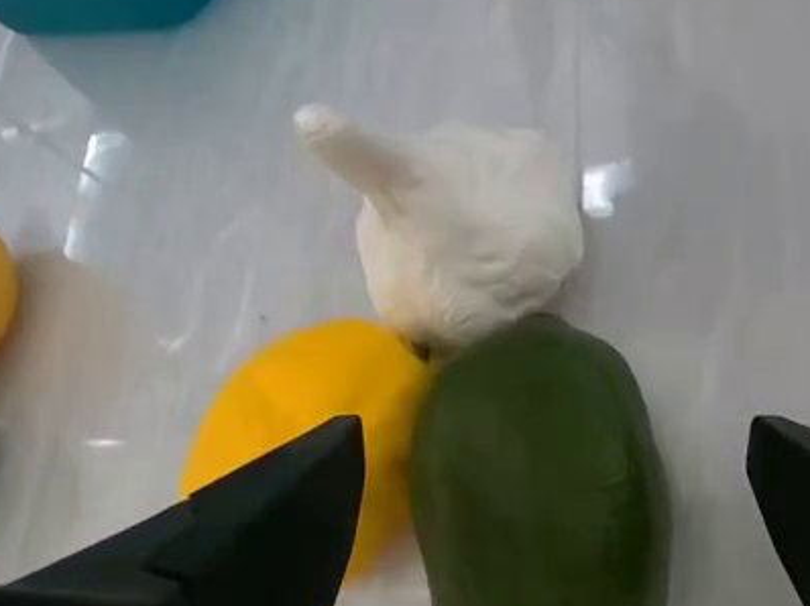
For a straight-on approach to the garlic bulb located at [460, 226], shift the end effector 2cm left and 3cm up.
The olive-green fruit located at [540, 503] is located 1cm from the end effector's fingertips.
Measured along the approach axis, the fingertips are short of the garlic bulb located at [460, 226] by 4cm.
